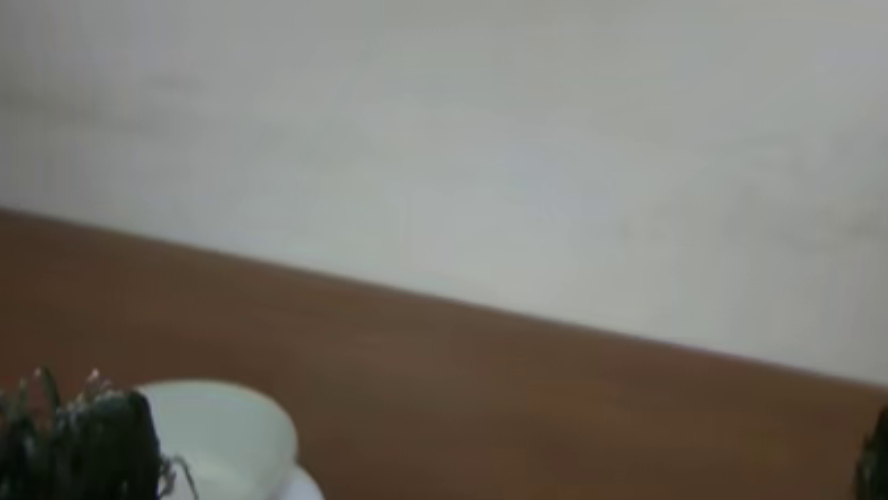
**Question:** How far must I translate sideways so my jaws align with the white bowl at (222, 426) (meters)?
**Answer:** left by 0.155 metres

**Question:** How much more forward travel do the fingers need to be level with the white bowl (meters)?
**Answer:** 0.214 metres

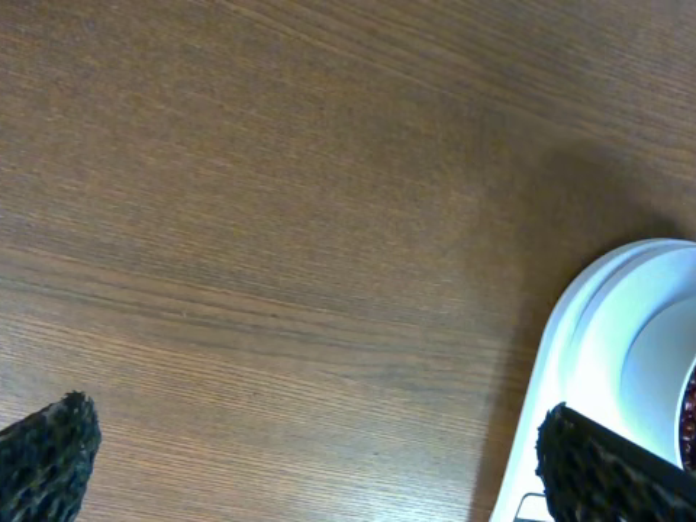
**Question:** How far must I translate sideways so my jaws align with the white scale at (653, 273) (meters)?
**Answer:** right by 0.176 metres

**Question:** How much more forward travel do the fingers need to be level with the bowl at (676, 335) (meters)?
**Answer:** 0.119 metres

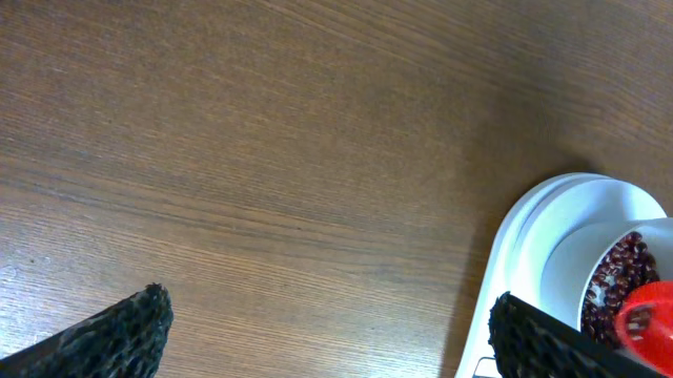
**Question:** How far must I translate sideways so my jaws align with the scale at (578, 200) (meters)?
**Answer:** right by 0.181 metres

**Question:** How much more forward travel do the fingers need to be level with the scoop at (644, 321) (meters)?
**Answer:** 0.091 metres

